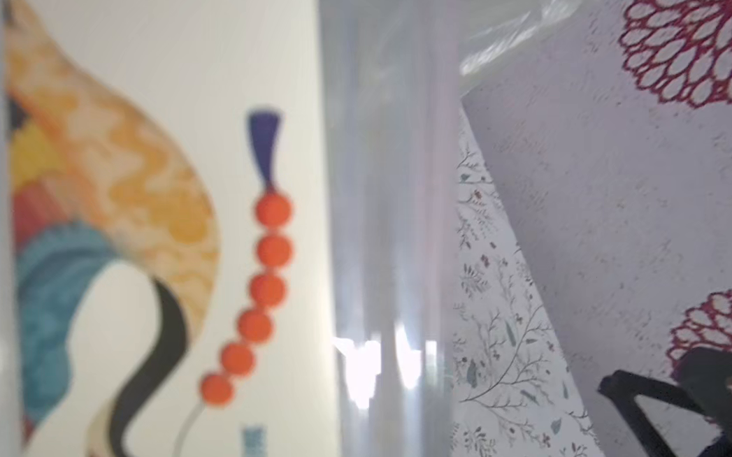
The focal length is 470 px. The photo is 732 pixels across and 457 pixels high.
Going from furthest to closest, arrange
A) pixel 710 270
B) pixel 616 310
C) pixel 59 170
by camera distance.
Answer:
1. pixel 616 310
2. pixel 710 270
3. pixel 59 170

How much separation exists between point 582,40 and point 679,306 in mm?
354

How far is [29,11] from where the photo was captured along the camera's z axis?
0.049 meters

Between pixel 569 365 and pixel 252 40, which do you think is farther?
pixel 569 365

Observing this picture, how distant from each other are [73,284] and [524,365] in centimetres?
65.4

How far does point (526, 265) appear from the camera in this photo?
763 mm

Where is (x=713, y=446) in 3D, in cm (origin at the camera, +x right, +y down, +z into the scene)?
(18.6, 12.0, 33.2)

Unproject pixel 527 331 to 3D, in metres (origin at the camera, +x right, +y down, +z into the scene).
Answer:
(0.191, 0.128, 0.685)

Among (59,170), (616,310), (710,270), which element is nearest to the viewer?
(59,170)

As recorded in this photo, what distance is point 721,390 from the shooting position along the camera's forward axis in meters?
0.252

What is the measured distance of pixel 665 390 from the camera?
0.342 m

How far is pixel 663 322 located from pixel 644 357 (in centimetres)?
4.6

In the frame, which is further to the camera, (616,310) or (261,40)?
(616,310)

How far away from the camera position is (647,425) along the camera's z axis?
33.8cm

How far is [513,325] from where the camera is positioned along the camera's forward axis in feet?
2.191

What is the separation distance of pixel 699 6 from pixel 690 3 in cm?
1.0

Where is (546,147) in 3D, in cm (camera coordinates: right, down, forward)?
(24.0, -10.2, 83.2)

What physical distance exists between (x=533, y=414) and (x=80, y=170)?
0.642m

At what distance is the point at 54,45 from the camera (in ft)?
0.160

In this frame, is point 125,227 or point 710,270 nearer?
point 125,227

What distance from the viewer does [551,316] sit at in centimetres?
79.8

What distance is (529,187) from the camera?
0.841 m

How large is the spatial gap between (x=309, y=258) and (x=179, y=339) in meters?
0.018
